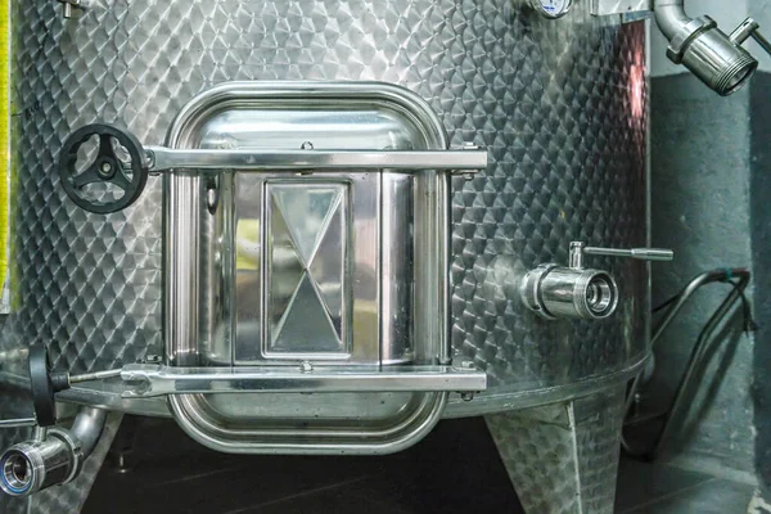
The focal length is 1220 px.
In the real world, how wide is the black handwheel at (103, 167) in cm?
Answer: 11 centimeters.
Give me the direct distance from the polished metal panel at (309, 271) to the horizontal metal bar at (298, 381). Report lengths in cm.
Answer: 15 centimeters.
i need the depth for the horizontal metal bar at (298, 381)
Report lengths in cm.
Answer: 157 centimeters.
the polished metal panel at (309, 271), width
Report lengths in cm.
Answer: 38 centimeters.
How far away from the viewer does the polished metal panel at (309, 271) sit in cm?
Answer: 163 centimeters.
